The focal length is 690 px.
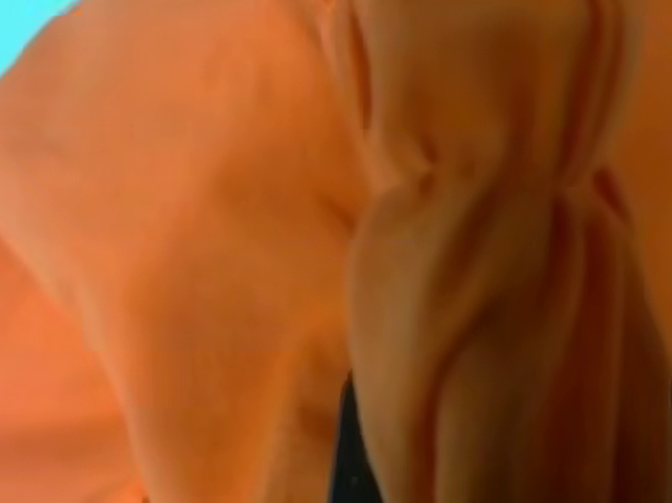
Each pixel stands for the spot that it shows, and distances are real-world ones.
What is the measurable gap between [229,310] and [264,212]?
0.015m

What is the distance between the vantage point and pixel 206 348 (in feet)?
0.345

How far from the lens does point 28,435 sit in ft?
0.541

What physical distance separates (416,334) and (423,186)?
1.7 cm

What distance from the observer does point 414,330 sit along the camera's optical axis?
7.4cm

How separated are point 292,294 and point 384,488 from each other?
33mm

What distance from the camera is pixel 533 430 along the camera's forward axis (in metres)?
0.068

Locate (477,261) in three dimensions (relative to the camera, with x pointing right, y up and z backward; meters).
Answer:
(0.015, -0.001, -0.073)

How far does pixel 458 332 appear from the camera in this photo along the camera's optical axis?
7.2 cm

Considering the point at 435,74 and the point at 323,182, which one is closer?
the point at 435,74

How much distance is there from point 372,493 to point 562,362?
0.024 meters

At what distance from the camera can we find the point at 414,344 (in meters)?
0.073

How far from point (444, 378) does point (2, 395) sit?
12.9cm

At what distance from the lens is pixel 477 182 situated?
7.5cm

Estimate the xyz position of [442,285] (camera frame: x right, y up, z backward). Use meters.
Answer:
(0.011, -0.004, -0.073)

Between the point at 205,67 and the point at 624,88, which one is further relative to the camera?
the point at 205,67

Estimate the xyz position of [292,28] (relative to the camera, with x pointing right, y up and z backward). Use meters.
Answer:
(-0.007, 0.034, -0.106)

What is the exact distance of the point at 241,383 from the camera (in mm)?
102

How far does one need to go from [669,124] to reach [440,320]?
74 millimetres

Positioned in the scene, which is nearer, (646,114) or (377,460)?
(377,460)

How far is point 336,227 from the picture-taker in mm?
97
